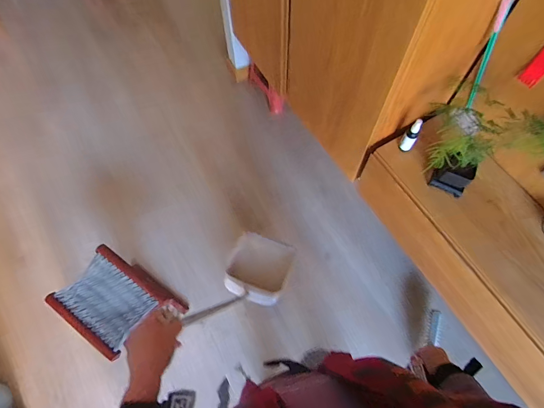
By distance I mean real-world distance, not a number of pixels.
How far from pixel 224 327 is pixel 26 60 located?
193.7 centimetres

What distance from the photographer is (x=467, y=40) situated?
2.704 ft

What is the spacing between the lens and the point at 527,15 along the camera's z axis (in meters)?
0.741

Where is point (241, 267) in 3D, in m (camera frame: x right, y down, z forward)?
(-0.112, 0.240, 1.221)

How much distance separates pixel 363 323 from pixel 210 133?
1226 mm

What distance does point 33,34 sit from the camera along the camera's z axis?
2054mm

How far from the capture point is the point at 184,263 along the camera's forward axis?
1.378m

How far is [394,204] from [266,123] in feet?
3.007

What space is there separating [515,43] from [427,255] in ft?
2.085

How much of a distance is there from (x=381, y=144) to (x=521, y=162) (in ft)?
1.295

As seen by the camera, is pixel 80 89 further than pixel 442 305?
Yes

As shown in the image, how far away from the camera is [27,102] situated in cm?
185.2

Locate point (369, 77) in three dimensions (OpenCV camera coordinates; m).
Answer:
(0.270, -0.349, 0.872)

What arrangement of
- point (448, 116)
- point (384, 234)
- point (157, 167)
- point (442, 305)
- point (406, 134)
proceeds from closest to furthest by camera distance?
point (448, 116) < point (406, 134) < point (442, 305) < point (384, 234) < point (157, 167)

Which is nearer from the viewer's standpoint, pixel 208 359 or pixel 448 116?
pixel 448 116

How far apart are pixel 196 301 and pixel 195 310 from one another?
3.5 cm

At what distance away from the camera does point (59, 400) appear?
1.199 meters

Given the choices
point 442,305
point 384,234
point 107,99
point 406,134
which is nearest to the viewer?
point 406,134

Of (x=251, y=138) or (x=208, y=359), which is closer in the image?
(x=208, y=359)

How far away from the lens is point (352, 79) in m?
0.939

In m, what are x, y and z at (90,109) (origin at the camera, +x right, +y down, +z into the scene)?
(-0.993, -0.523, 1.855)

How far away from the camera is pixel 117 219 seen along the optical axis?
4.975ft

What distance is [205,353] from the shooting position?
1.277 metres
